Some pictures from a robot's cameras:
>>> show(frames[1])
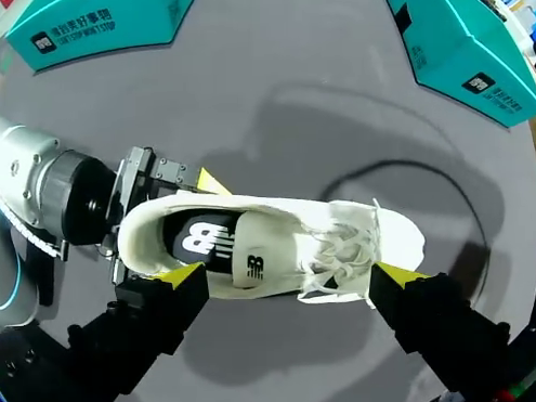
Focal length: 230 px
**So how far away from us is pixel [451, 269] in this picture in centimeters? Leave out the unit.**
26.0

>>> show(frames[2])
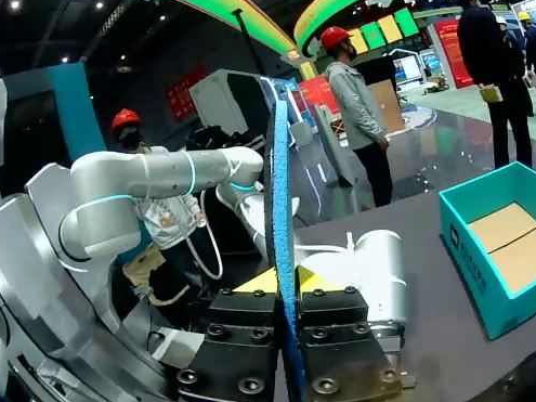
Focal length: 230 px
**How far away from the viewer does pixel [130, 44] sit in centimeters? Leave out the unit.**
377.5

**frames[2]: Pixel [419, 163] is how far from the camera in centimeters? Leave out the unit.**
258.2

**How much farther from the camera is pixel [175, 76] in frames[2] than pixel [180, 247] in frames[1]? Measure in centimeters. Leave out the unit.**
506.5

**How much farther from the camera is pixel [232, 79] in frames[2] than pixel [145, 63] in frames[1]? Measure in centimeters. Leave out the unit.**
469.4

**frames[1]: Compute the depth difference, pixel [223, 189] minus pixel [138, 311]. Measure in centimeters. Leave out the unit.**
15.6

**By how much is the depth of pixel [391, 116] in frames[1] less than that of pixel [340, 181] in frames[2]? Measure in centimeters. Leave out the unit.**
285.4

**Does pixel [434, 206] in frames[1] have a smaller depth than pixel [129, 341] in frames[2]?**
yes

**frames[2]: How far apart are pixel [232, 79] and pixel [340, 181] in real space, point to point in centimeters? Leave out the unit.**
373.5

